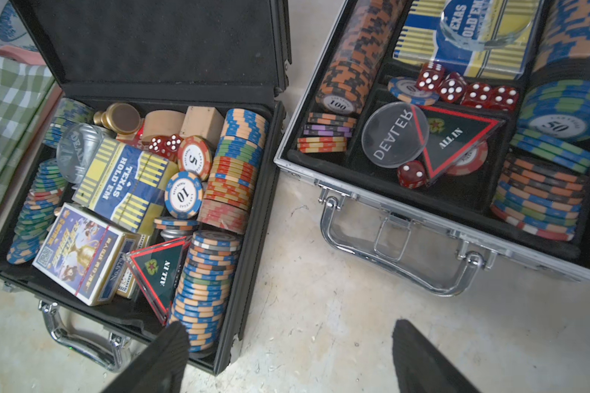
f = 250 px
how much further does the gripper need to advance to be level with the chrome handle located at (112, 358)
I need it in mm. Close to 71 mm.
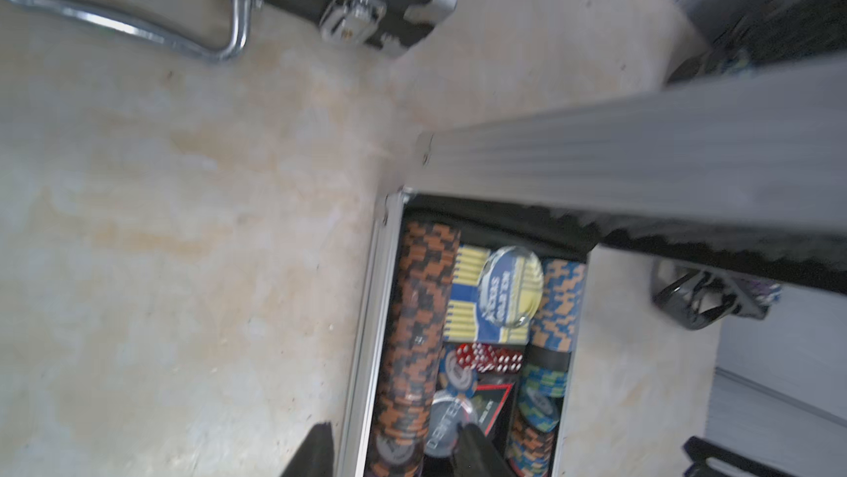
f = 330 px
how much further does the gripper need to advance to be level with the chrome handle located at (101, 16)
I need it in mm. Close to 113 mm.
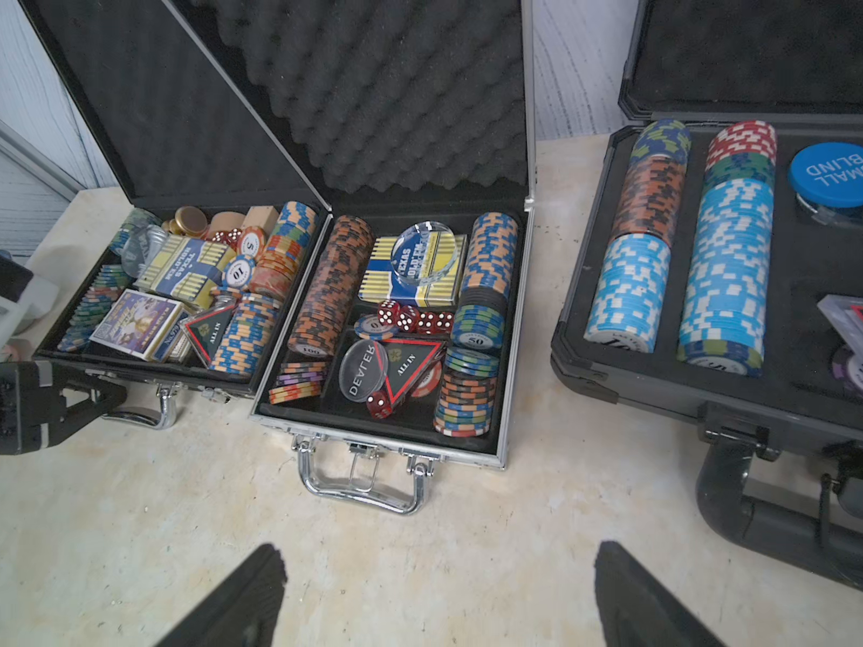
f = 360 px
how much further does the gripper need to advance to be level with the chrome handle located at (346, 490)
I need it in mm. Close to 127 mm.
